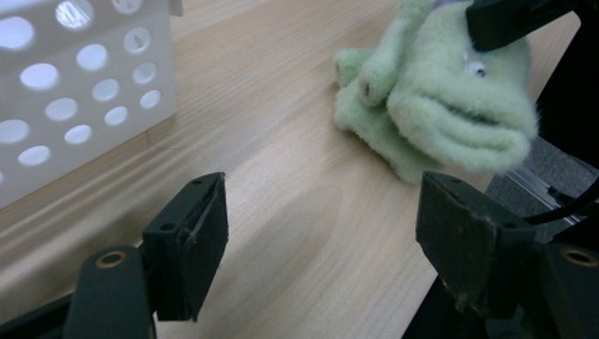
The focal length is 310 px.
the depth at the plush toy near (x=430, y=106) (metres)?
0.128 meters
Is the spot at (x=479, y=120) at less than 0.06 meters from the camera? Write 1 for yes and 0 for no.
0
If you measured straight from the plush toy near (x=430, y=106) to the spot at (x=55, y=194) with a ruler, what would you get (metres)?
0.158 meters
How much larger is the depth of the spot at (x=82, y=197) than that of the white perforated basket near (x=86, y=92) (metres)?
0.022 meters
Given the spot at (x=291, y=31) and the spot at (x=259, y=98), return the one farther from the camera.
the spot at (x=291, y=31)
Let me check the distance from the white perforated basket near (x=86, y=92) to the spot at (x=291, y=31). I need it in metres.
0.140 meters
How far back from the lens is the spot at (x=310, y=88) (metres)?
0.186 meters
